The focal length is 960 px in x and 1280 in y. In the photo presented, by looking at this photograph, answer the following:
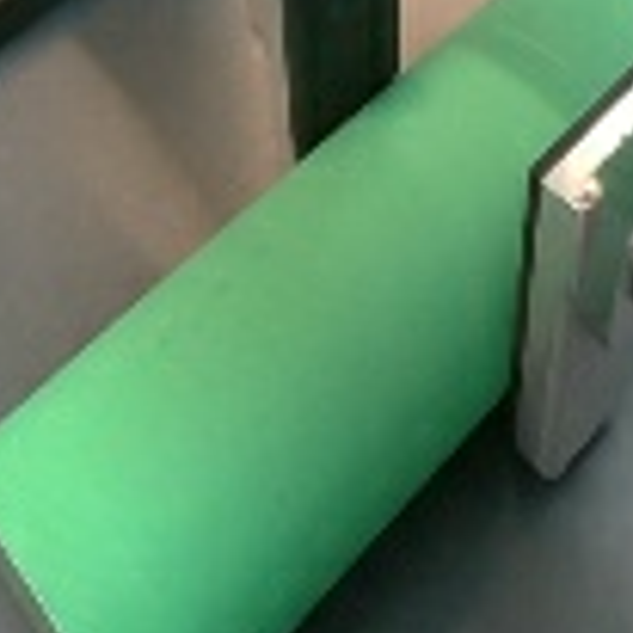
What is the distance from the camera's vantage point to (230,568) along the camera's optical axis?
0.11 m

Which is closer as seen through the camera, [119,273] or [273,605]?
[273,605]

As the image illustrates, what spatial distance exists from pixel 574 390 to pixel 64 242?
0.09 m

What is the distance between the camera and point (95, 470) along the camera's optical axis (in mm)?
115

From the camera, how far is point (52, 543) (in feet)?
0.36

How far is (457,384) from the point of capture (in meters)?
0.13

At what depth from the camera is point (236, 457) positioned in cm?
11.6

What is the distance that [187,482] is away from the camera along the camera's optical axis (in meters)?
0.12

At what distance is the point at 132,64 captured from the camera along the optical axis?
0.19 m

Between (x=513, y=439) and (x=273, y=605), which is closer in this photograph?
(x=273, y=605)

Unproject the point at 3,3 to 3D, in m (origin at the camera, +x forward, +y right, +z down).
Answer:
(0.190, -0.058, -0.043)

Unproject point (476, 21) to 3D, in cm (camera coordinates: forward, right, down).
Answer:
(15.6, 2.6, -3.5)

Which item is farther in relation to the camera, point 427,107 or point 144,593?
point 427,107

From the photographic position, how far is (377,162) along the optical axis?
0.14 meters

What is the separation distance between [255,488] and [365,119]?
4.9cm

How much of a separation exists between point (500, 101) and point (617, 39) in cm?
2.2

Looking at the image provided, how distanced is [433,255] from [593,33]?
0.04 metres

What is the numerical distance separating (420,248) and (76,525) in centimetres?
5.2

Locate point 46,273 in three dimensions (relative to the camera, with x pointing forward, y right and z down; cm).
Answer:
(16.4, -4.4, -0.5)

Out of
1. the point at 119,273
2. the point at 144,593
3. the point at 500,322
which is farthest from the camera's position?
the point at 119,273

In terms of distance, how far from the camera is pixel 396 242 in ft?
0.43

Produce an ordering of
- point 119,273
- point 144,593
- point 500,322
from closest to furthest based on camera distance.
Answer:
point 144,593 → point 500,322 → point 119,273

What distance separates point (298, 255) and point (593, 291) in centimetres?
3.8
